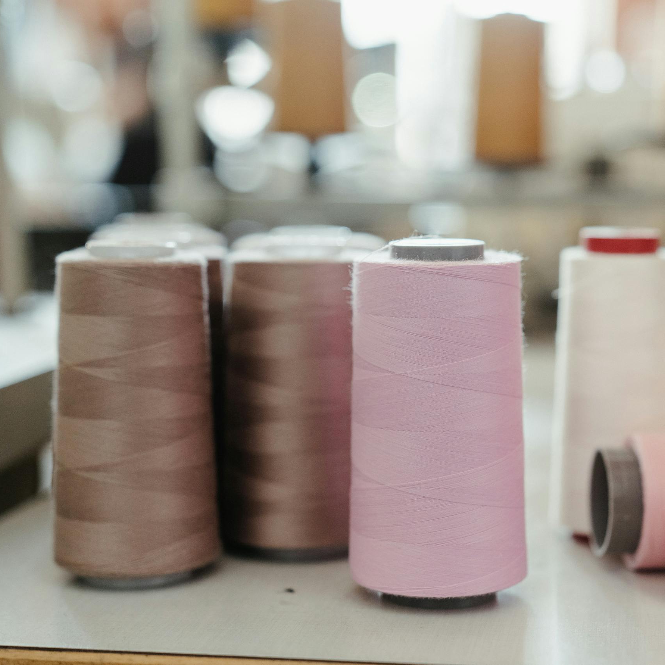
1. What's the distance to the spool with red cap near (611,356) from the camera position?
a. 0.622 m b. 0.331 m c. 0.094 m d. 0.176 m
a. 0.622 m
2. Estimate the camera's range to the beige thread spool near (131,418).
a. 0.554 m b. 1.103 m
a. 0.554 m
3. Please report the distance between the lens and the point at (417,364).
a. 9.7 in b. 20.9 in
b. 20.9 in
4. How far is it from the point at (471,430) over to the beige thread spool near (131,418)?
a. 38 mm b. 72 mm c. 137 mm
c. 137 mm
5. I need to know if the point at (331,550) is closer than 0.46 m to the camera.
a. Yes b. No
b. No
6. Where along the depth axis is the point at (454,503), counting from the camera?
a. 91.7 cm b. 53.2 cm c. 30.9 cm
b. 53.2 cm
